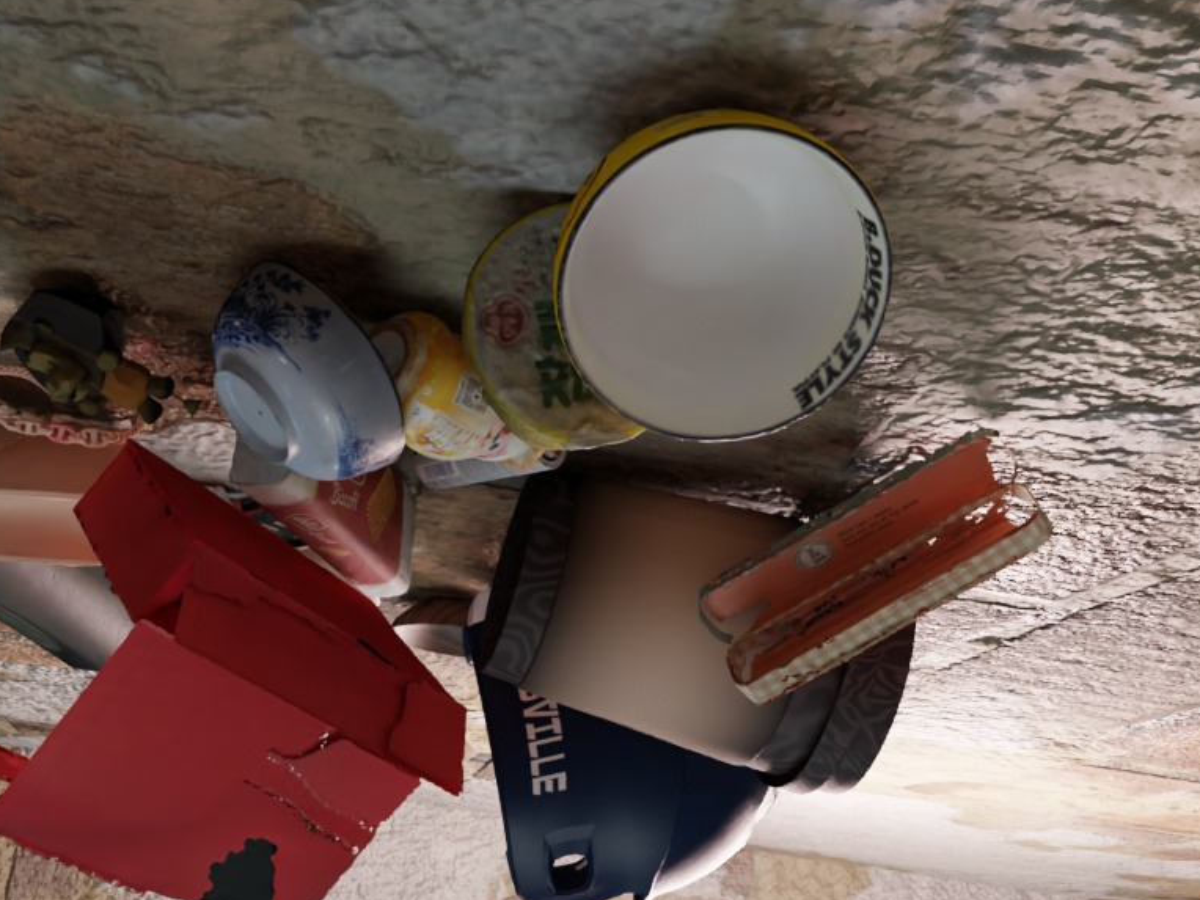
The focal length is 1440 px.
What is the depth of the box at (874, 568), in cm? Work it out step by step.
Edge pixels: (726, 660), (1026, 487)
Actual size ≈ 18.2 cm
Size in the image = √((1026 − 726)² + (660 − 487)²) = 346 px
Distance from the camera = focal length × actual size ÷ size in the image = 1440 × 18.2 ÷ 346 = 75.7 cm
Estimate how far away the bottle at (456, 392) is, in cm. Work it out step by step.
Edge pixels: (392, 316), (520, 468)
Actual size ≈ 9.8 cm
Size in the image = √((520 − 392)² + (468 − 316)²) = 199 px
Distance from the camera = focal length × actual size ÷ size in the image = 1440 × 9.8 ÷ 199 = 70.9 cm
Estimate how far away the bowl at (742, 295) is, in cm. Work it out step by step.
Edge pixels: (552, 276), (891, 276)
Actual size ≈ 12.3 cm
Size in the image = 891 − 552 = 339 px
Distance from the camera = focal length × actual size ÷ size in the image = 1440 × 12.3 ÷ 339 = 52.2 cm
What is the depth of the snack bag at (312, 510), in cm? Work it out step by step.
Edge pixels: (239, 436), (410, 583)
Actual size ≈ 13.2 cm
Size in the image = √((410 − 239)² + (583 − 436)²) = 225 px
Distance from the camera = focal length × actual size ÷ size in the image = 1440 × 13.2 ÷ 225 = 84.5 cm
